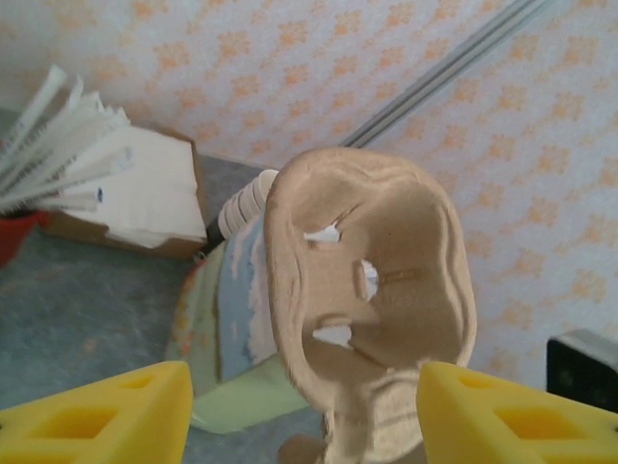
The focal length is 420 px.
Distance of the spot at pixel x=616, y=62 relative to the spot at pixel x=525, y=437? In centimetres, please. about 82.2 centimetres
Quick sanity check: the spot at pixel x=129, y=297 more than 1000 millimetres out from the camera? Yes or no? no
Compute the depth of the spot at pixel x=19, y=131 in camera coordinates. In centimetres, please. about 40.4 centimetres
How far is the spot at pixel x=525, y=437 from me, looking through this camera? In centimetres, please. about 7.3 centimetres
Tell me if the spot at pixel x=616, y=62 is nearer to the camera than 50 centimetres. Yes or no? no
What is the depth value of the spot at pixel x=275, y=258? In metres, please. about 0.142 metres
